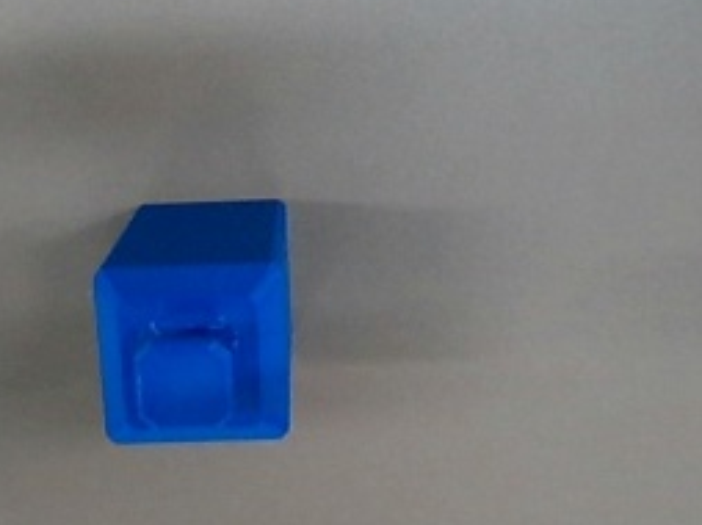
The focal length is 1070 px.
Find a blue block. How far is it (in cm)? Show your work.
Location: (192, 285)
Edges: (98, 325), (289, 319)
Span in the image = sqrt((289 - 98)^2 + (325 - 319)^2) = 191 px
Real span: about 4.6 cm
Distance = focal length * real span / span in the image = 1070 * 4.6 / 191 = 25.8 cm
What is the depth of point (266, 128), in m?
0.317
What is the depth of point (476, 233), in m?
0.323
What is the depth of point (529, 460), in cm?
33.9
